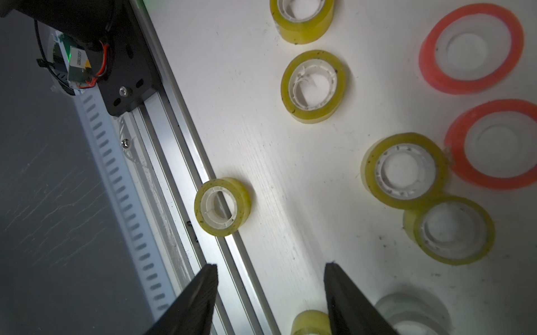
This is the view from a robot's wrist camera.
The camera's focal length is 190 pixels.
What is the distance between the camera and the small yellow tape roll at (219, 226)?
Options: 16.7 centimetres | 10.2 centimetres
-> 16.7 centimetres
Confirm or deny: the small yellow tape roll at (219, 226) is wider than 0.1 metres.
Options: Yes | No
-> No
